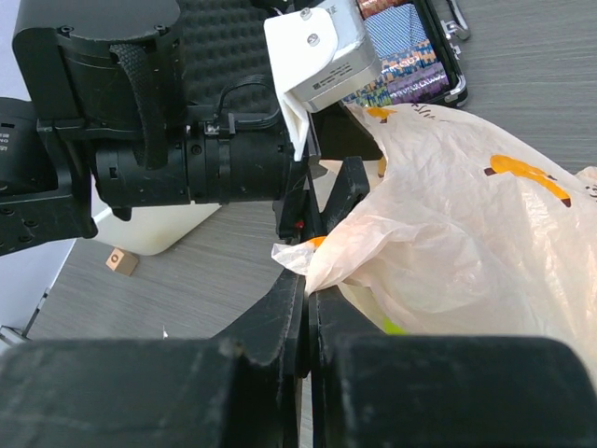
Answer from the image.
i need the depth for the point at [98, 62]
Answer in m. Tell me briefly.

The point at [98, 62] is at a depth of 0.172 m.

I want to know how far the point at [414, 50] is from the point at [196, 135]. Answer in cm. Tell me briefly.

The distance from the point at [414, 50] to the point at [196, 135] is 35.6 cm.

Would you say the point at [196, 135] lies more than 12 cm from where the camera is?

yes

